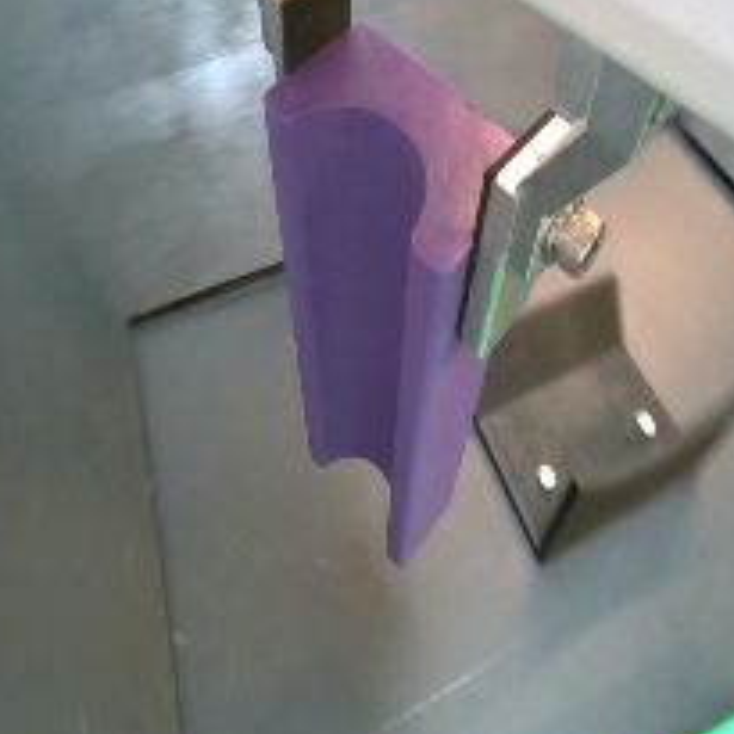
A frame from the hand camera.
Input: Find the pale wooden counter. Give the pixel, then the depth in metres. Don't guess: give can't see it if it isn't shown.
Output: can't see it
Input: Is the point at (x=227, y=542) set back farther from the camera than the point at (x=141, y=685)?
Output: yep
